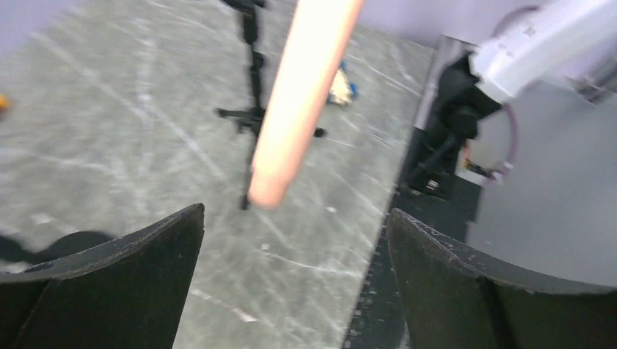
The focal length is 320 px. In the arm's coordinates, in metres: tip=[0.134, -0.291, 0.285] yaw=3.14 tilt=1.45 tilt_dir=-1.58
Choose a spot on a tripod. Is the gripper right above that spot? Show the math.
Tripod: at (251, 123)
Spot straight below the gripper: (284, 310)
Offset right in the picture ≈ -0.055 m
Offset up in the picture ≈ 0.216 m
Picture right, in the arm's axes = (cos(yaw), sin(yaw)) = (cos(3.14), sin(3.14)) = (-1.000, 0.002)
Picture up, in the arm's axes = (-sin(yaw), cos(yaw)) = (-0.002, -1.000)
Move = offset right * picture right + offset up * picture up = -0.055 * (-1.000, 0.002) + 0.216 * (-0.002, -1.000) = (0.055, -0.216) m
New position = tip + move = (0.134, -0.291) + (0.055, -0.216) = (0.189, -0.507) m
Distance to move = sqrt(0.055^2 + (-0.216)^2) = 0.223 m
Lined up (within 0.02 m)? 0.223 >= 0.02, so no
